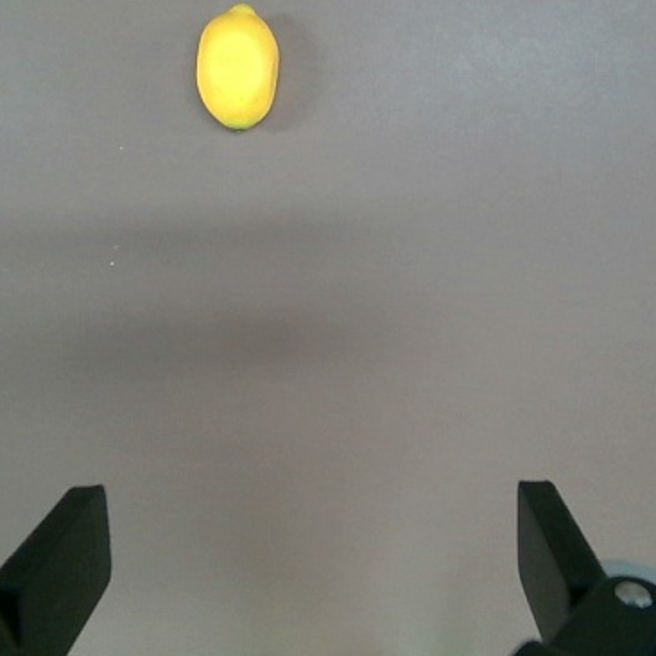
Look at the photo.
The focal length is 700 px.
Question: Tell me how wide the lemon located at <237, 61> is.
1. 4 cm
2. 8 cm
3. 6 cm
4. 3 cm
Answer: 3

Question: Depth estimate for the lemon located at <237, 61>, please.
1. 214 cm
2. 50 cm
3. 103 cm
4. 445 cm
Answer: 2

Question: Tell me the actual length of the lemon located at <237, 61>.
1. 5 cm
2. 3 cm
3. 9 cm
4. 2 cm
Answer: 3

